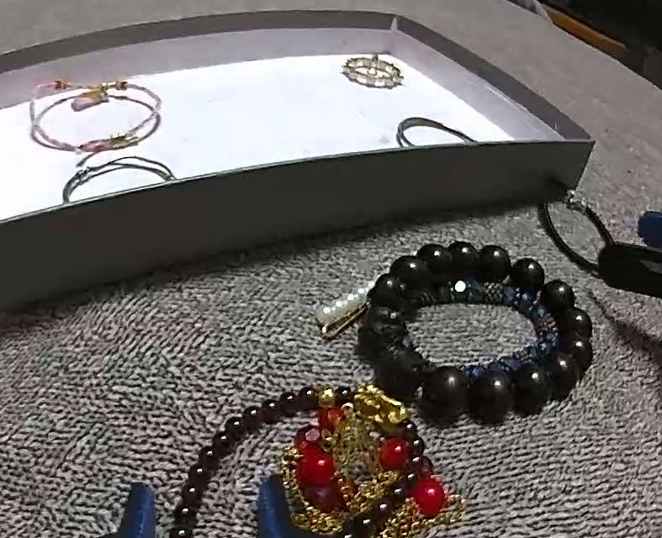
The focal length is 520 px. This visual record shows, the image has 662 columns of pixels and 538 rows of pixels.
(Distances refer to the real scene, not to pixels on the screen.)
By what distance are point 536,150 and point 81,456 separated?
224mm

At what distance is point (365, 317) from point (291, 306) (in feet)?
0.08

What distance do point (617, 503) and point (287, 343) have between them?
0.374ft

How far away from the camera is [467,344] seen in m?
0.17

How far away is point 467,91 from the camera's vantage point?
333mm

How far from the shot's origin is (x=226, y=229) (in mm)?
171

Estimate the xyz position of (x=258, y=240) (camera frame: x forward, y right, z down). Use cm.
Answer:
(18.2, -2.5, -1.0)

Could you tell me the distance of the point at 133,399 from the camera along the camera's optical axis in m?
0.13

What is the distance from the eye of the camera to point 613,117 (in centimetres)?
42.9

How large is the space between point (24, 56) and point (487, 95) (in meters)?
0.28

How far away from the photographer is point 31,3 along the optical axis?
0.45 m

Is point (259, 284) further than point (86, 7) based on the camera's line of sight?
No

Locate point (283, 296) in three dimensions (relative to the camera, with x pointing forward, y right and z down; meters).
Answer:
(0.171, -0.016, 0.009)

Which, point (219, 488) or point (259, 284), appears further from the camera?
point (259, 284)

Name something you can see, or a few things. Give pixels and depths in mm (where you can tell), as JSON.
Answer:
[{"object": "dark red bead string", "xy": [185, 514]}, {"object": "red-and-gold chain", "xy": [365, 481]}, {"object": "tray", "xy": [277, 220], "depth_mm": 179}, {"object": "dark bead bracelet", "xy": [479, 329]}, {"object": "pearl pin", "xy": [341, 313], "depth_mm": 165}, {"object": "pink cord bracelet", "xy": [96, 115]}]

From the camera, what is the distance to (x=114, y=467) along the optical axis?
11.3 cm

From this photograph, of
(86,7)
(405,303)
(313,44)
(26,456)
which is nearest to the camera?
(26,456)

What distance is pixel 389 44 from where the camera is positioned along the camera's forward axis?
377mm
